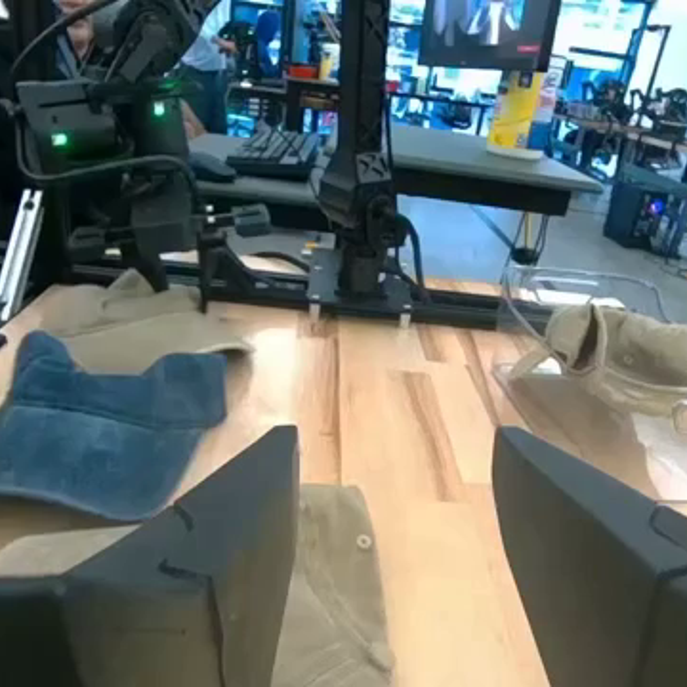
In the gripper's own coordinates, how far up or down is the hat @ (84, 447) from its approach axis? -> 5.9 inches down
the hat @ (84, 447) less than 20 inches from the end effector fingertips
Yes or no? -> yes
